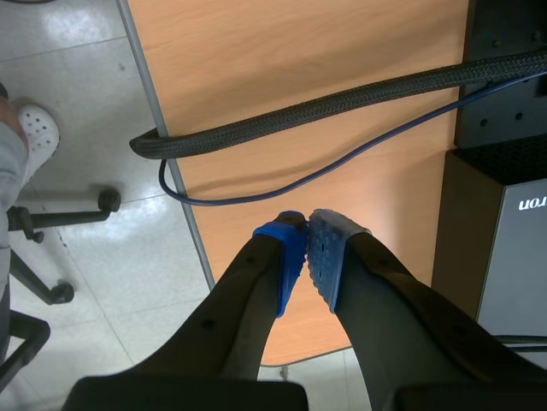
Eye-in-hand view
<question>How far is the surface at (173, 319) from me, looking through this camera (inches)? Answer in JSON.</question>
<answer>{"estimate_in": 54.2}</answer>
<question>Estimate how far from the lens the surface at (168, 57) is. (in inches) Answer in JSON.</question>
<answer>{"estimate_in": 9.4}</answer>
<question>distance camera the surface at (65, 291)
(in inches) Answer in JSON.</question>
<answer>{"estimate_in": 47.8}</answer>
<question>What's the distance to the surface at (304, 203) from the camera position (inches)? Answer in JSON.</question>
<answer>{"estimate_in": 12.1}</answer>
<question>Tell me whether the surface at (116, 195) is closer to the camera than the surface at (367, 122). Answer in JSON.</question>
<answer>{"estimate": false}</answer>
